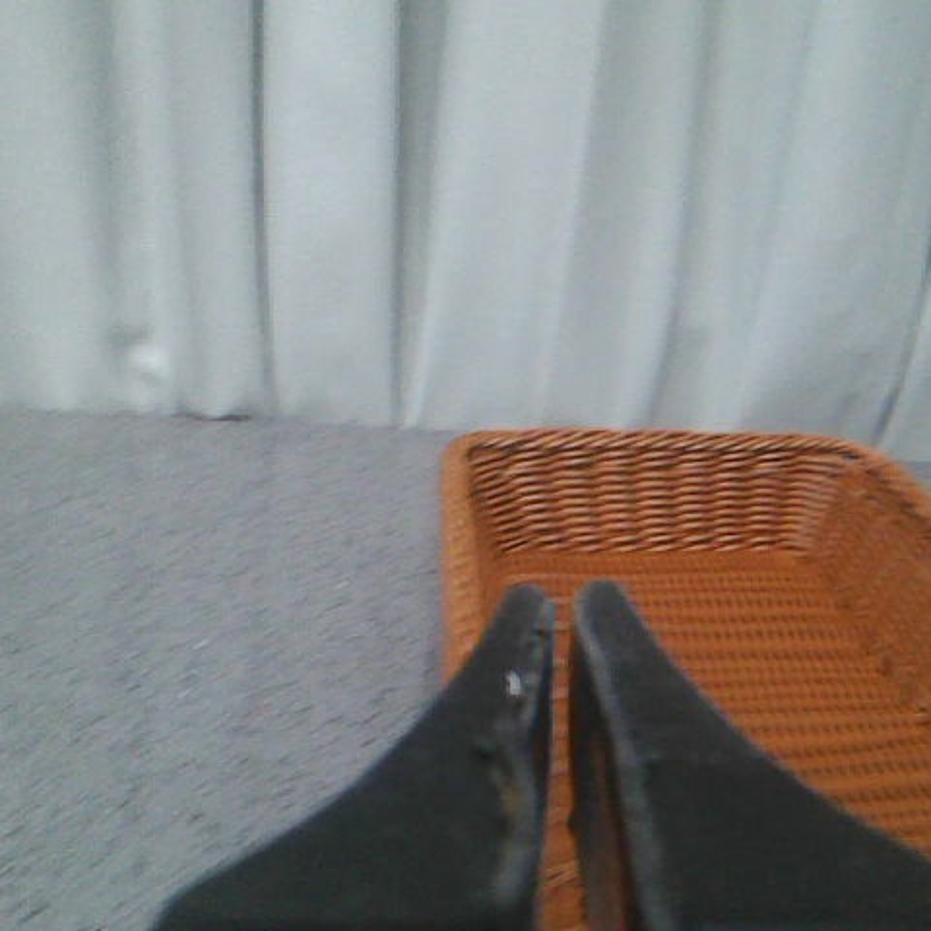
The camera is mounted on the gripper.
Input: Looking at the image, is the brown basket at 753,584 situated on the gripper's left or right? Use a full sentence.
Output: Relative to the gripper, the brown basket at 753,584 is on the right.
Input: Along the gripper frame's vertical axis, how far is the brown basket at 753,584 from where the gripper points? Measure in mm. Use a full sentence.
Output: The gripper's vertical error to the brown basket at 753,584, expressed in its own frame, is 175 millimetres down.
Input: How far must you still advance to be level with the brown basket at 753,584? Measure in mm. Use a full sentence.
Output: Only counting the approach direction, the brown basket at 753,584 is forward of the fingertip plane by 331 millimetres.
